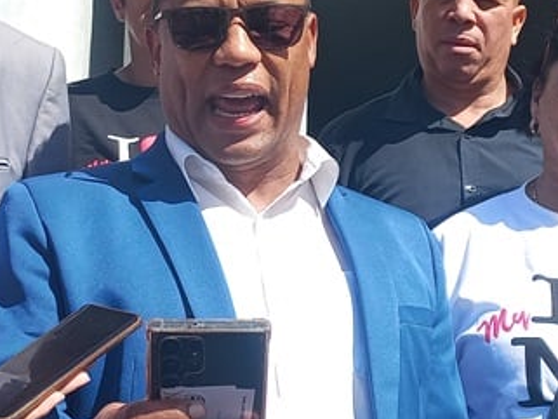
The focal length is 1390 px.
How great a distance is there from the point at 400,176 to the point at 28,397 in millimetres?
1918

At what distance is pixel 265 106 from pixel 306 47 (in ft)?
0.53

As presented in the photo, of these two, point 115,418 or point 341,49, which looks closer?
point 115,418

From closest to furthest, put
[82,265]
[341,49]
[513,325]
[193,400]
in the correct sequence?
1. [193,400]
2. [82,265]
3. [513,325]
4. [341,49]

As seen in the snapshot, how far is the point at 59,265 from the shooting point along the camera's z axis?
2.12 metres

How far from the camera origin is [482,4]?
11.8 ft

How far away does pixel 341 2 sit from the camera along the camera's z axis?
9.89 meters

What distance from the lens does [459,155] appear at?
3472mm

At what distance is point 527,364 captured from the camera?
2.61 metres

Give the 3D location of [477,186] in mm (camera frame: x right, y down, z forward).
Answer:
(480, -55, 3390)

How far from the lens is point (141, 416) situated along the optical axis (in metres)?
1.62

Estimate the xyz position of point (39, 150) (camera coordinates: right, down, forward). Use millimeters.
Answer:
(-430, -106, 2490)

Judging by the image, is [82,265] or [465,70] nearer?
[82,265]

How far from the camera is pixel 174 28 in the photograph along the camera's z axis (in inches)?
92.4

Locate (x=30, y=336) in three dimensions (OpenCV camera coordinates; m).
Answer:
(-0.36, 0.18, 2.02)

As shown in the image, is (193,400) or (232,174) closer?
(193,400)

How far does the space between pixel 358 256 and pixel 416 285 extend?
0.13 m

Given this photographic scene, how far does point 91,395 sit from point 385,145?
1.55 meters

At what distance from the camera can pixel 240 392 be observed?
160 centimetres

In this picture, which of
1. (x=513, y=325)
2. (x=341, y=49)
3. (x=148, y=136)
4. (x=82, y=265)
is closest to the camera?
(x=82, y=265)

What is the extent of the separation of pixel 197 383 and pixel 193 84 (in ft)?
2.84

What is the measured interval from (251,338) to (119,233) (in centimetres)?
66

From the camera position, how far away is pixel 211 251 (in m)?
2.21
